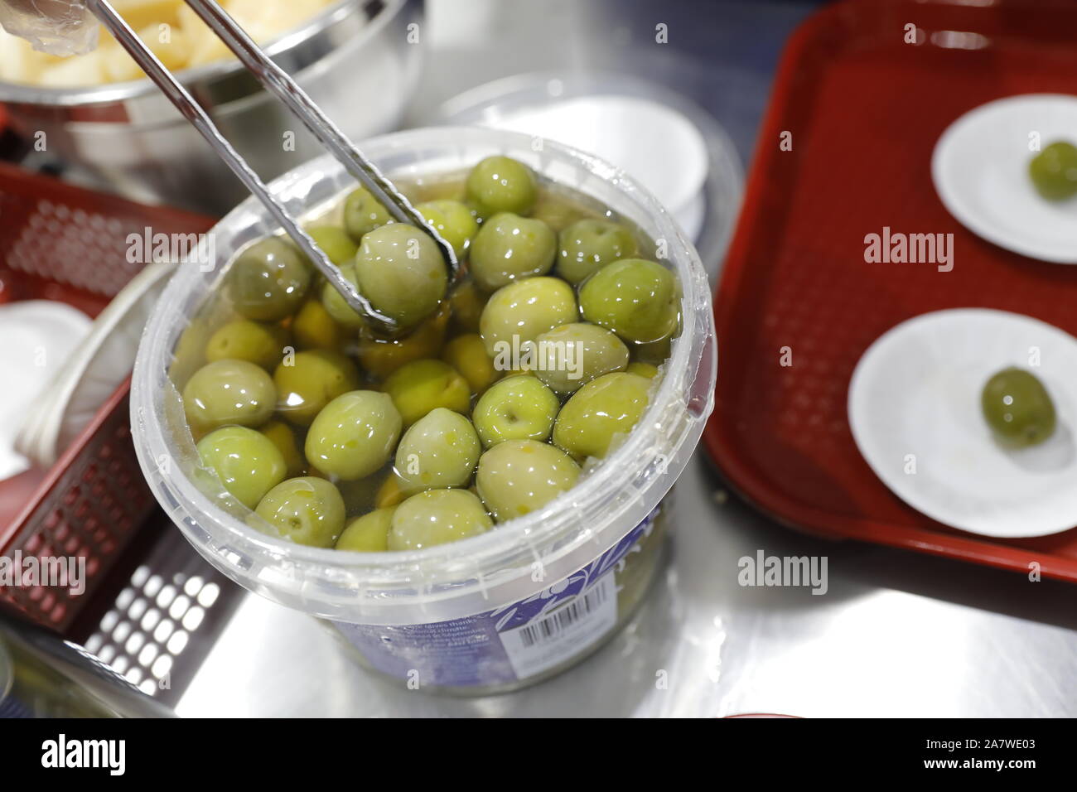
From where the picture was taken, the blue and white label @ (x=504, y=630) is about 0.33 m away.
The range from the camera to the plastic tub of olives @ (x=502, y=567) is 0.29 m.
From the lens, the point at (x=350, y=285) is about 0.33 m away.
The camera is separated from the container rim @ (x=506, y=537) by 0.29 m.
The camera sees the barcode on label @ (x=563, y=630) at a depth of 0.35 m.
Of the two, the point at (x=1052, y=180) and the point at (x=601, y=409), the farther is the point at (x=1052, y=180).
